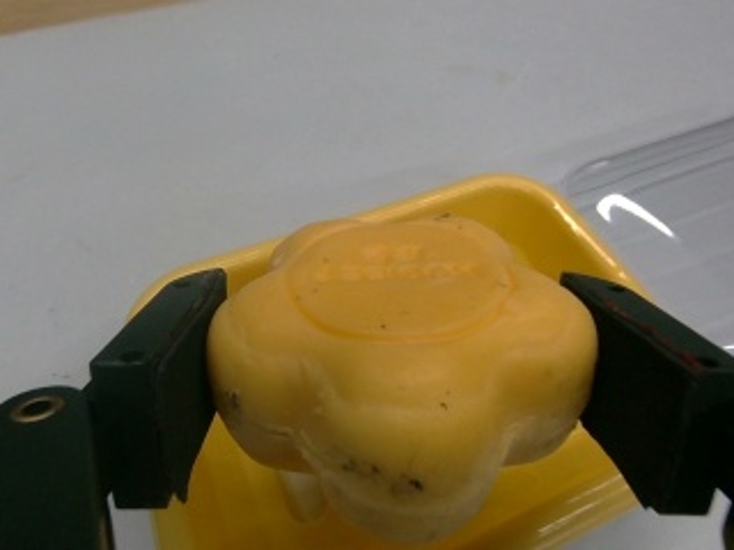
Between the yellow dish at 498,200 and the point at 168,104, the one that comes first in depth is the yellow dish at 498,200.
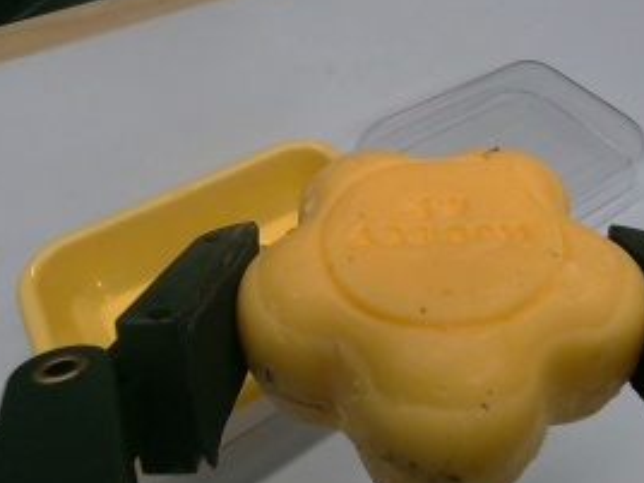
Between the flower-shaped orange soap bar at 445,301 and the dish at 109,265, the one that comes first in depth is the flower-shaped orange soap bar.
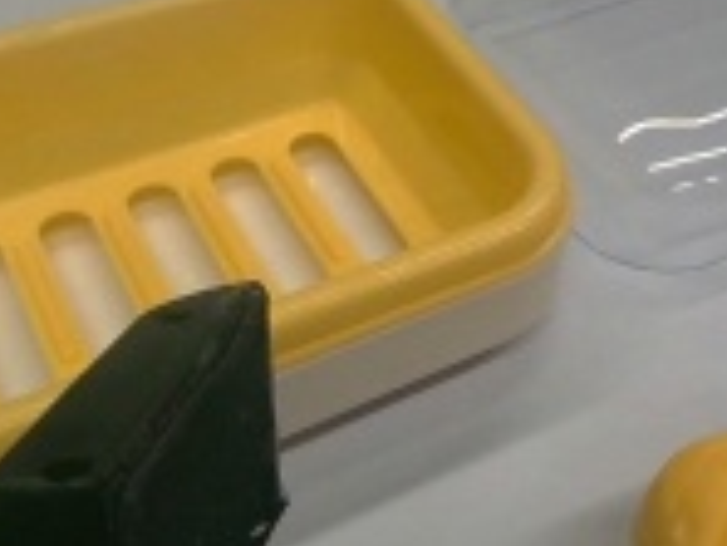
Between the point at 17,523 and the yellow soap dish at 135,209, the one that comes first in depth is the point at 17,523.
